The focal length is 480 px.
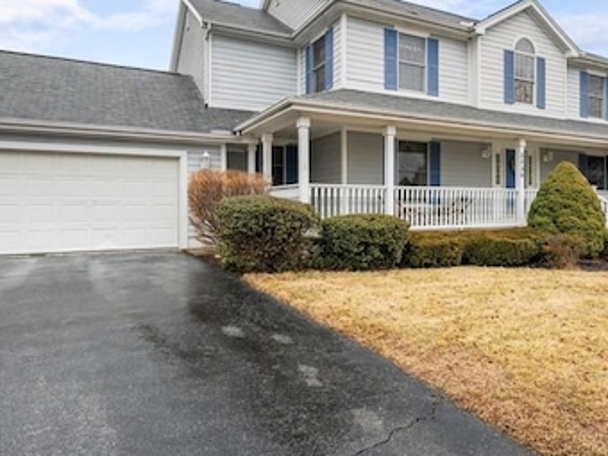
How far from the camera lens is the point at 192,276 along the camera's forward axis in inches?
333

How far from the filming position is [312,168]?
46.4ft

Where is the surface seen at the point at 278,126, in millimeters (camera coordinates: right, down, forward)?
(-519, -2296, 10702)

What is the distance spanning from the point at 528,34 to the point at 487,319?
11249 millimetres

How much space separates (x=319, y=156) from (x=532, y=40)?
7207mm

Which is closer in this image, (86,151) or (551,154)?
(86,151)

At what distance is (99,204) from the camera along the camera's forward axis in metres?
11.8

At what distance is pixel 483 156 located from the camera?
13.4 metres

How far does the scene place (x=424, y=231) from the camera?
10368mm

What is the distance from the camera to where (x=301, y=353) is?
183 inches

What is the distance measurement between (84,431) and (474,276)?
22.0 feet

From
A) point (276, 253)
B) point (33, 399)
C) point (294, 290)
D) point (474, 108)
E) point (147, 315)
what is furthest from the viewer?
point (474, 108)

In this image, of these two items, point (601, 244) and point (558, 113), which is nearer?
point (601, 244)

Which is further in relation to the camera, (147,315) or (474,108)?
(474,108)

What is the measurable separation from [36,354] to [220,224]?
427cm

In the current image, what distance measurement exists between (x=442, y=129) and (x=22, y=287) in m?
8.69

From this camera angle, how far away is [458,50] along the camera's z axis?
12824mm

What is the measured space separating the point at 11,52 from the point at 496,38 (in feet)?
44.7

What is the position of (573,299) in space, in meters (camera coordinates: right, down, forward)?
(3.77, 0.99, 6.42)

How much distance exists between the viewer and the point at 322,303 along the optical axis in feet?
21.1

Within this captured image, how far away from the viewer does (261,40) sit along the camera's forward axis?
1385 centimetres

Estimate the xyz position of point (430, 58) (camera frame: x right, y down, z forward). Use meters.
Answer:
(3.43, -4.59, 12.41)

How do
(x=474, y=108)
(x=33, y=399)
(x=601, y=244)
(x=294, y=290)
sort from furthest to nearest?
(x=474, y=108)
(x=601, y=244)
(x=294, y=290)
(x=33, y=399)
